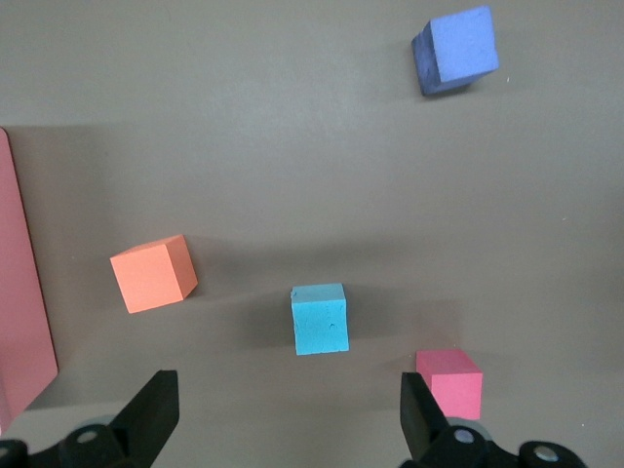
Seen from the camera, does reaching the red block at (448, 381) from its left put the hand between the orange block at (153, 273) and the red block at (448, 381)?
yes
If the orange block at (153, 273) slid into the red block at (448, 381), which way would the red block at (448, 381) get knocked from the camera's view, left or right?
right
